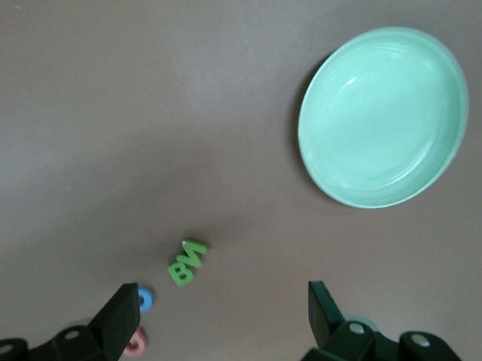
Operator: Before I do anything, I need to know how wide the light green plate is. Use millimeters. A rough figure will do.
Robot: 204 millimeters.
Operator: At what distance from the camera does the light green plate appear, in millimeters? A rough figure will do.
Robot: 345 millimeters.
